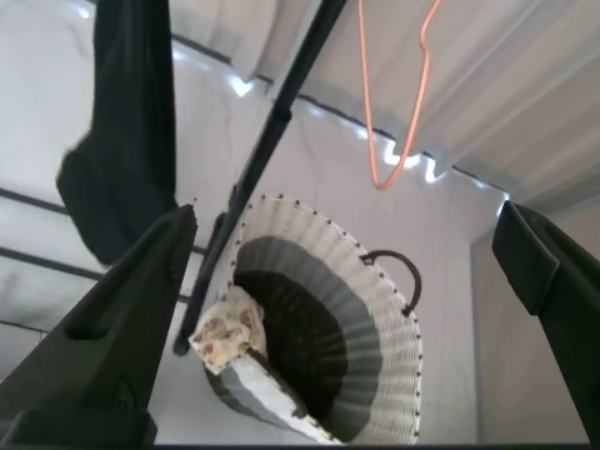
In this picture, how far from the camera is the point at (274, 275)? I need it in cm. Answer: I'd estimate 104 cm.
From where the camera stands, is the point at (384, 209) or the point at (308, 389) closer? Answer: The point at (308, 389) is in front.
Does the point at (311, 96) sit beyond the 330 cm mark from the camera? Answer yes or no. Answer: No.
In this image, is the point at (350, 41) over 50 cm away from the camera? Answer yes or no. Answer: Yes.
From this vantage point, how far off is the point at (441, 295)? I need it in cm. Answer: Roughly 140 cm from the viewpoint.
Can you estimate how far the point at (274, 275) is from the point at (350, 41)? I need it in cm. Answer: I get 77 cm.
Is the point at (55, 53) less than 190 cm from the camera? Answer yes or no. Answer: Yes.
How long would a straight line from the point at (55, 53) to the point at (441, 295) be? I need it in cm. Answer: Best guess: 147 cm.
